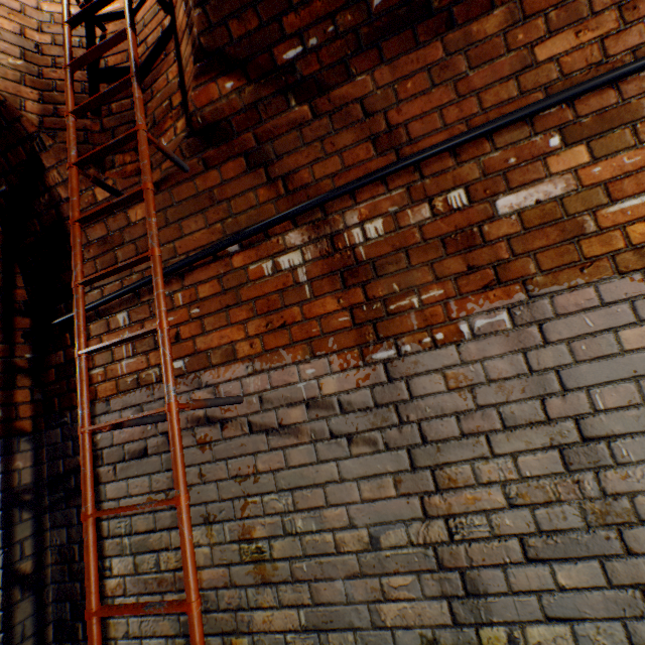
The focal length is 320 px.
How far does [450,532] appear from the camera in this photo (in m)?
1.26

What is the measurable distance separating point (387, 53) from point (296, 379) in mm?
1542

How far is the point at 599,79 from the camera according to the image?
48.8 inches

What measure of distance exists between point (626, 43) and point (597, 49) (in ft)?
0.32

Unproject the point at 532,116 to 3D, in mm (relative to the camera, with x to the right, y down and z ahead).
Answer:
(876, -859, 1345)

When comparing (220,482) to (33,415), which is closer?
(220,482)

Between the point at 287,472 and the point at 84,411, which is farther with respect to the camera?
the point at 287,472

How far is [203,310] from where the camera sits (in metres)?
1.74

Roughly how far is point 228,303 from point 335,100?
1119 mm

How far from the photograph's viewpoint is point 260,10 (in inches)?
58.6

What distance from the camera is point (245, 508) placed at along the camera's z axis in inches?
60.2

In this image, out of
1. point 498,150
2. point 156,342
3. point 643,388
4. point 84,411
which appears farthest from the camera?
point 156,342

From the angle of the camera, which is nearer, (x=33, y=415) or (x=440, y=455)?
(x=440, y=455)

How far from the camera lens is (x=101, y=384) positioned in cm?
189

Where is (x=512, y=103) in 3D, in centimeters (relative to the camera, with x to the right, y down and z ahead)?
(80, -93, 136)

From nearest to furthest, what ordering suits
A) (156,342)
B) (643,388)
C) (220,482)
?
1. (643,388)
2. (220,482)
3. (156,342)

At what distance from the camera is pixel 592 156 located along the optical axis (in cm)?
128

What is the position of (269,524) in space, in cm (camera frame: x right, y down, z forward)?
(-24, 93, 148)

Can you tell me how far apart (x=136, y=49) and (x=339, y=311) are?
1.62 meters

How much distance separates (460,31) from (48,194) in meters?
2.35

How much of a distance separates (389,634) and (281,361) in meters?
1.18

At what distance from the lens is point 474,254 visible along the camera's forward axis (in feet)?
4.50

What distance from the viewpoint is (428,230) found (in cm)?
144
